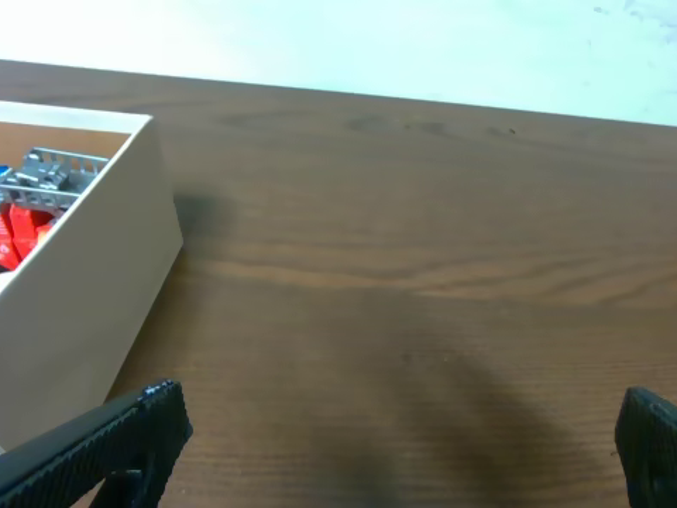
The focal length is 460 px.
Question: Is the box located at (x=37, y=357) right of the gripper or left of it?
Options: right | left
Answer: left

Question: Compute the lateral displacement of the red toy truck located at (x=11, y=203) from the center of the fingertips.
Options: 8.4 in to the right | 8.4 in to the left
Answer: 8.4 in to the left

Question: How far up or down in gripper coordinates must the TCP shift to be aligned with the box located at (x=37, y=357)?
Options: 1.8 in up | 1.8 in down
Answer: 1.8 in down

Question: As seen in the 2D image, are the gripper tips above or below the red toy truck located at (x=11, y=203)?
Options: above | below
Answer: below

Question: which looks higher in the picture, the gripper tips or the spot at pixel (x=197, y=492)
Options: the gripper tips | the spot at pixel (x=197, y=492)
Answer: the gripper tips

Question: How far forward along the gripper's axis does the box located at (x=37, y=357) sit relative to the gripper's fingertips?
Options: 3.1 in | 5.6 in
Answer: 3.1 in

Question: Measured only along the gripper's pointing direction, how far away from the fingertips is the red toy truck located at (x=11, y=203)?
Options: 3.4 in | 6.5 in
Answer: 6.5 in

